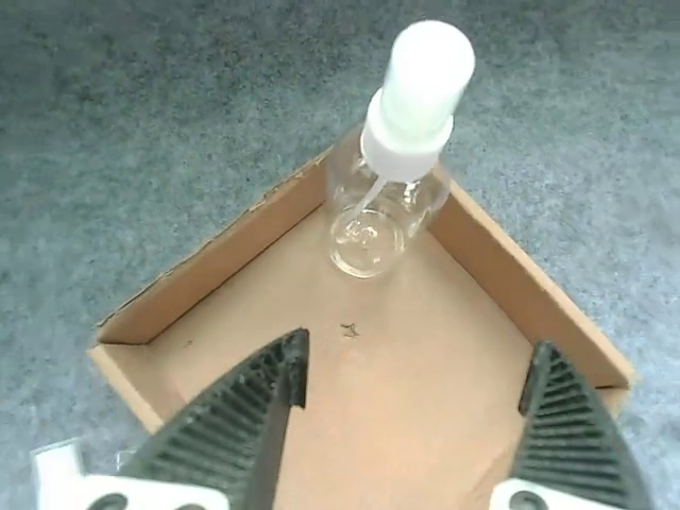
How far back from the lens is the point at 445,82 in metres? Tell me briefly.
It's 0.101m away.
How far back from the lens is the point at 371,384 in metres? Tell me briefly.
It's 0.223m away.
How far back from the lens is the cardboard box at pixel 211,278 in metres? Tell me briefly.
It's 0.216m away.
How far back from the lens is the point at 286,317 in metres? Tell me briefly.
It's 0.227m away.
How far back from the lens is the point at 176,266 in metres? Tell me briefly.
It's 0.191m away.
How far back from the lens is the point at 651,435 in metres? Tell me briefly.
It's 0.228m away.
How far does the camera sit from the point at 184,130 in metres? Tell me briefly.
Approximately 0.249m.
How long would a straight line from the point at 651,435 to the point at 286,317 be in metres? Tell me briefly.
roughly 0.183m
